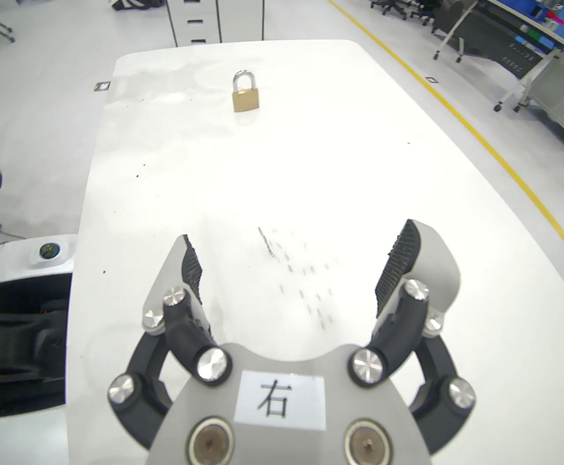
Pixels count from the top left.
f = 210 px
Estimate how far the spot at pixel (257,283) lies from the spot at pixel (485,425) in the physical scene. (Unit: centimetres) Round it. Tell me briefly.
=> The 3D distance between the spot at pixel (485,425) and the spot at pixel (257,283) comes to 25cm.
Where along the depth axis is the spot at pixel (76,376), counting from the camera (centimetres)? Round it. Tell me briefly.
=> The spot at pixel (76,376) appears at a camera distance of 17cm.
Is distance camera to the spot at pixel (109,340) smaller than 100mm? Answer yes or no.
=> no
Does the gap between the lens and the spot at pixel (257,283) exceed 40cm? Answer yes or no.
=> no
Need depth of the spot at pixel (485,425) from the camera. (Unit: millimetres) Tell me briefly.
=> Looking through the camera, the spot at pixel (485,425) is about 173mm away.
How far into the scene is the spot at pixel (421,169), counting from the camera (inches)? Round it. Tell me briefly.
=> The range from the camera to the spot at pixel (421,169) is 13in.
